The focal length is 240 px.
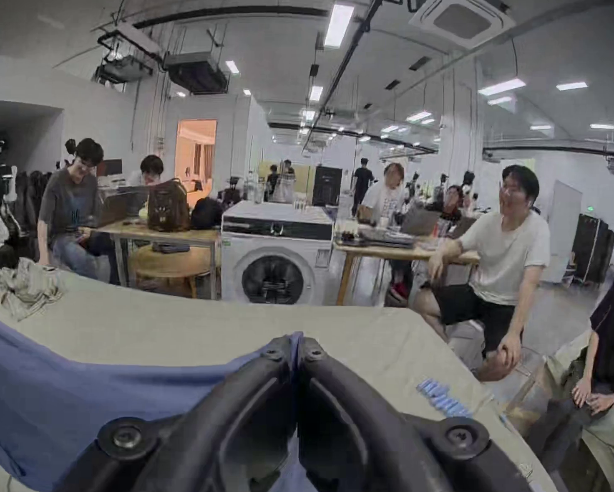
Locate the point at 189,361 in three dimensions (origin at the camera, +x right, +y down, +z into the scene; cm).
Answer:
(-31.6, 32.0, 54.7)

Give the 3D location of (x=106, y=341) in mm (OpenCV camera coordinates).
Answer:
(-599, 300, 507)

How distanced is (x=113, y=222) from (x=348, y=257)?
143.8cm

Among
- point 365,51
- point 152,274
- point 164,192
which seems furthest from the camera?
point 365,51

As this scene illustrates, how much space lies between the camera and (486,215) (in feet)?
3.594

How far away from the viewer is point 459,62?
3474 mm

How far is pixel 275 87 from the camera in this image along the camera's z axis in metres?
6.094

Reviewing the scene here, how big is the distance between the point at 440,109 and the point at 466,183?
349.0 cm

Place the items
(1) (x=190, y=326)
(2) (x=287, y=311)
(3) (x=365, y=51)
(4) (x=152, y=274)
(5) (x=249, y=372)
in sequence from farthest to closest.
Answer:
1. (3) (x=365, y=51)
2. (4) (x=152, y=274)
3. (2) (x=287, y=311)
4. (1) (x=190, y=326)
5. (5) (x=249, y=372)

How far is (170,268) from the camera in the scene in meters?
1.397

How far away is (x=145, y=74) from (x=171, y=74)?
89.9 centimetres

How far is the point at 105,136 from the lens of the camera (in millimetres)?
3620

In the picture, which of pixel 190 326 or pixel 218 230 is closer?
pixel 190 326

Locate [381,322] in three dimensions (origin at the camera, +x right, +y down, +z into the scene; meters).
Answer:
(0.288, 0.295, 0.866)

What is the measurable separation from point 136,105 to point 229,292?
596.3 cm

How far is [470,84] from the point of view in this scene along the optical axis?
440.3 centimetres

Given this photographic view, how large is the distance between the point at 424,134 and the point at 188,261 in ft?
24.018

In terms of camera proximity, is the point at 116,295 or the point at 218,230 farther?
the point at 218,230

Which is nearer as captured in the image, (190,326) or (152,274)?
(190,326)

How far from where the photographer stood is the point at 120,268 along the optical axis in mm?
1389

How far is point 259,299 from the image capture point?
134.0 cm

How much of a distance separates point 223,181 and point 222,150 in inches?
31.27

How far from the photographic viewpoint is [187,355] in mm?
567
